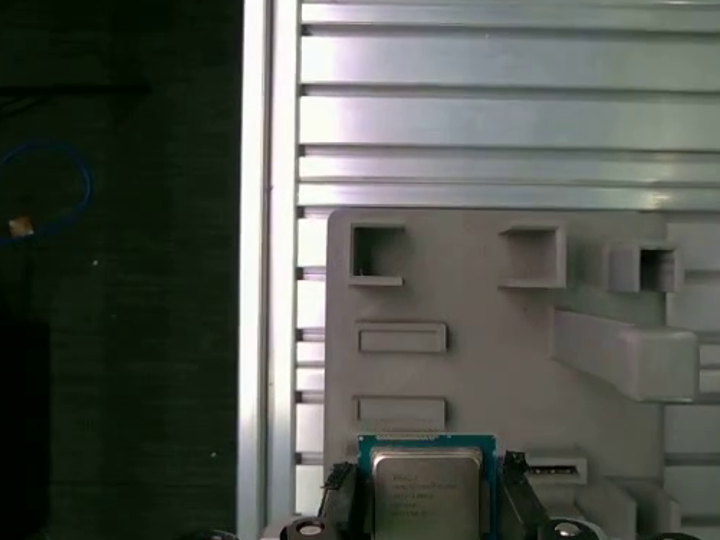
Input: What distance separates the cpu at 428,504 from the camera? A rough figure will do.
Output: 14 centimeters
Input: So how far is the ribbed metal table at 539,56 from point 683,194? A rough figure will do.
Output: 13 centimeters
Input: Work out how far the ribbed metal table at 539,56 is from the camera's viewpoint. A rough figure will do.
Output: 37 centimeters
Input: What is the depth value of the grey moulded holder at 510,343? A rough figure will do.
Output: 36 centimeters
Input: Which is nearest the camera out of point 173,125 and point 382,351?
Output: point 382,351
